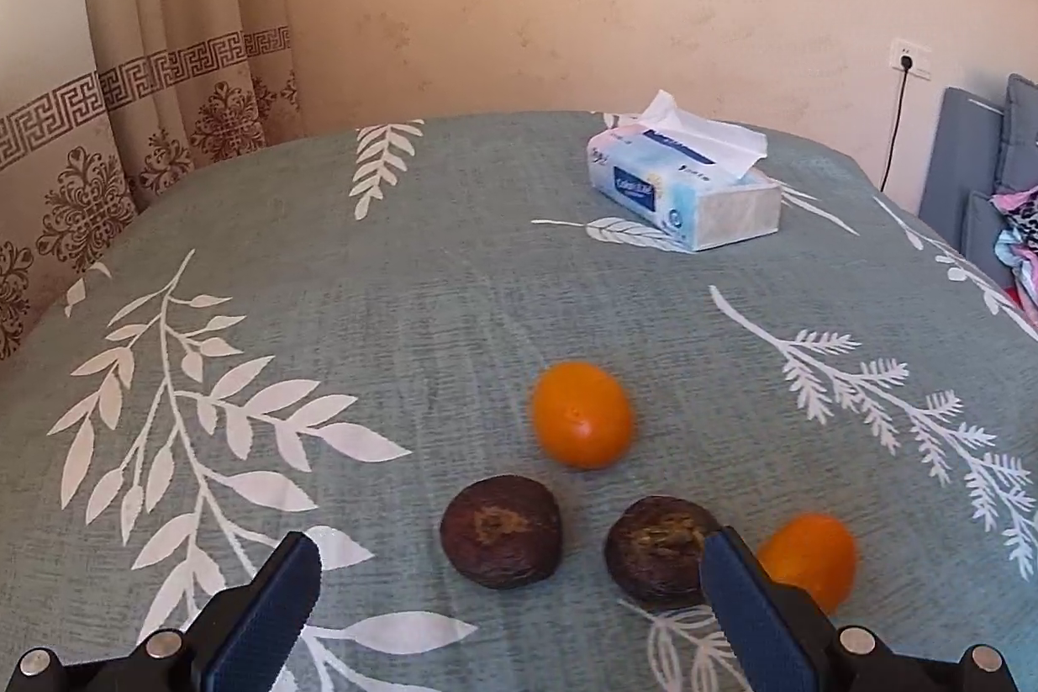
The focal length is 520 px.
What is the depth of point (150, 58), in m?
0.393
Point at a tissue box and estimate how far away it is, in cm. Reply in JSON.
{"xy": [704, 207], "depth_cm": 29.5}
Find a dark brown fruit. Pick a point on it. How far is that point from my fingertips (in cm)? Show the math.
Where the fingertips would meet: pixel (508, 527), depth: about 13.1 cm
Dark brown fruit: pixel (503, 525), depth: about 16.1 cm
Ahead = object depth - fingertip depth = 16.1 - 13.1 = 3.0 cm
Right of the fingertips: about -0.2 cm
Down from the fingertips: about 0.8 cm
Straight-line distance = sqrt(ahead^2 + right^2 + down^2) = sqrt(3.0^2 + (-0.2)^2 + 0.8^2) = 3.1 cm
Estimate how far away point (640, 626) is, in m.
0.153
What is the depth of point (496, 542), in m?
0.157
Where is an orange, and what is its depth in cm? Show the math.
Pixel: (578, 404)
Opposite edges: (582, 362), (582, 468)
Size in pixels = 468 - 362 = 106 px
Real size: about 4.0 cm
Depth = focal length * real size / size in pixels = 520 * 4.0 / 106 = 19.6 cm
